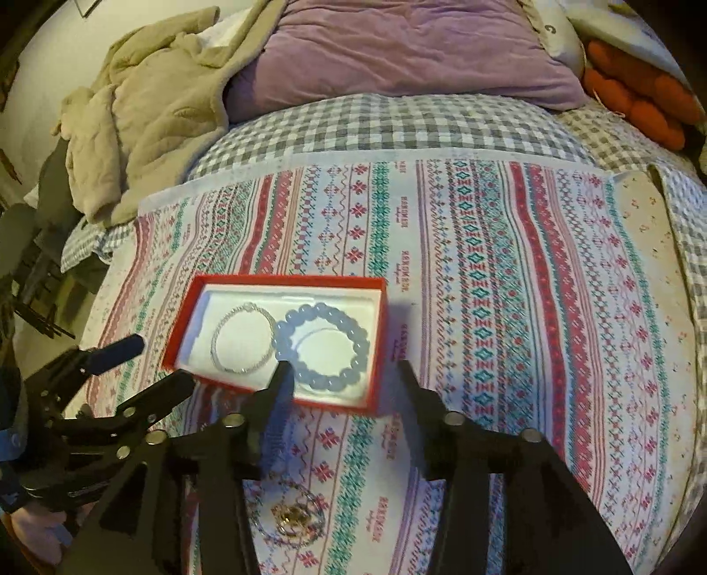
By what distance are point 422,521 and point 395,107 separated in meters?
0.537

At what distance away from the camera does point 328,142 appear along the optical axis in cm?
35.0

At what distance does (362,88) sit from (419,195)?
290 millimetres

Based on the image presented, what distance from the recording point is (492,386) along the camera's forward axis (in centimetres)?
19.2

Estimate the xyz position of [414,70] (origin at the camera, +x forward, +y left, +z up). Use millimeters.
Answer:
(344, -121, 407)

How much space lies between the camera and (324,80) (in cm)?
38.6

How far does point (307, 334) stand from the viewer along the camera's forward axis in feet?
0.690

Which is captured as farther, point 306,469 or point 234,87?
point 234,87

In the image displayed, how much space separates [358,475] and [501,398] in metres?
0.130

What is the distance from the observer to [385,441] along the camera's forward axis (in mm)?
193

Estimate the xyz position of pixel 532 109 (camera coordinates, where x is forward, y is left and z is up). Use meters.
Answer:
(0.335, -0.360, 0.366)

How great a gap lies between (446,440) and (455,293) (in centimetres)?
18.3

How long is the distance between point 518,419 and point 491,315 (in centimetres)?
9.5

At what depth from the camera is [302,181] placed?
322 millimetres

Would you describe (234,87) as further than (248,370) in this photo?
Yes

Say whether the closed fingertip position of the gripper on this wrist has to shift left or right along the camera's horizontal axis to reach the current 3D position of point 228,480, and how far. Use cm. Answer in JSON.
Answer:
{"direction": "left", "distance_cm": 3.2}

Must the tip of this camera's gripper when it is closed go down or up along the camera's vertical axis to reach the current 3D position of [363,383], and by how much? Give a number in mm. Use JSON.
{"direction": "down", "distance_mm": 22}

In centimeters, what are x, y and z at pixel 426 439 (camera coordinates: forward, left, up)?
(7.5, -2.5, -4.4)

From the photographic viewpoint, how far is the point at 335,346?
7.96 inches

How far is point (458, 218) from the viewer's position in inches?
10.82

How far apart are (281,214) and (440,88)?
1.218 ft

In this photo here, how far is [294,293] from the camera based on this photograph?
229 millimetres

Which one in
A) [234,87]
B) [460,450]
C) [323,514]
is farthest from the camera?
[234,87]

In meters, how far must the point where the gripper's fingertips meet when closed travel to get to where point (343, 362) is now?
0.066

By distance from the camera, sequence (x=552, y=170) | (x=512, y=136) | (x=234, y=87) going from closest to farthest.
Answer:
1. (x=552, y=170)
2. (x=512, y=136)
3. (x=234, y=87)

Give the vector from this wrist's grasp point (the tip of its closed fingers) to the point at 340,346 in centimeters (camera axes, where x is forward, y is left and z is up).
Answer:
(7.2, 0.5, 0.1)

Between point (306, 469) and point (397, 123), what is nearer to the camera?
point (306, 469)
